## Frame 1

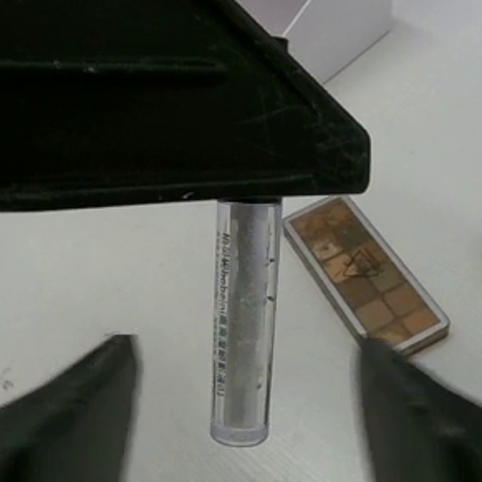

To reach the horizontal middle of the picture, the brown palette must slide left.
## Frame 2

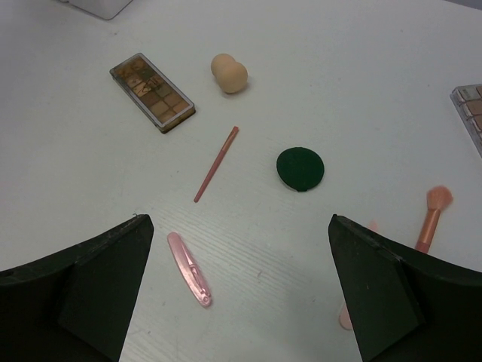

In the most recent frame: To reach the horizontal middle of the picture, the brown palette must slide right.
